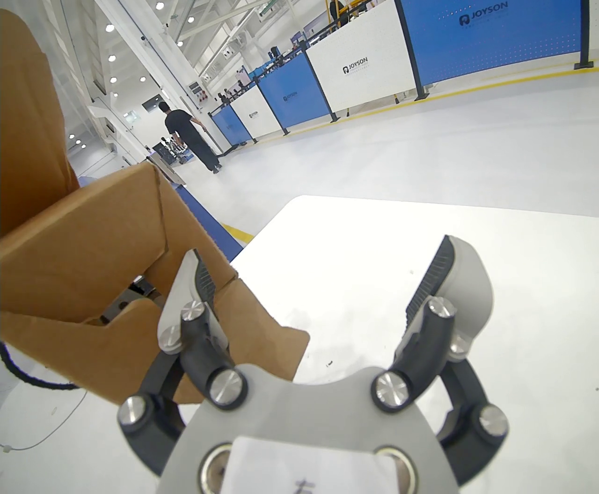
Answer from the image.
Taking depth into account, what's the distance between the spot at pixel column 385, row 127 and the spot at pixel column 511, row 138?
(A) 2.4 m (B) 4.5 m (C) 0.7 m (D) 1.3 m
(D)

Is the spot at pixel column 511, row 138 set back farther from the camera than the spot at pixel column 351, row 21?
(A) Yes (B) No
(B)

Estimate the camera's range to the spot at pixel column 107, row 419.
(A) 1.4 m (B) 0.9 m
(A)

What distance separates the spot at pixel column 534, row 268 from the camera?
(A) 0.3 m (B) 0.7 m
(A)

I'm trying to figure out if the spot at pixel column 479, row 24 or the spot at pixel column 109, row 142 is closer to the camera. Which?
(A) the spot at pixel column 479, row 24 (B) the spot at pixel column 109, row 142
(A)

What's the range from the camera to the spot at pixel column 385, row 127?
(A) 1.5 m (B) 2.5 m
(B)

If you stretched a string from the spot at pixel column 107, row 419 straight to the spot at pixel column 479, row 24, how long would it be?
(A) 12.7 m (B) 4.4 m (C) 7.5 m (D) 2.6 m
(B)

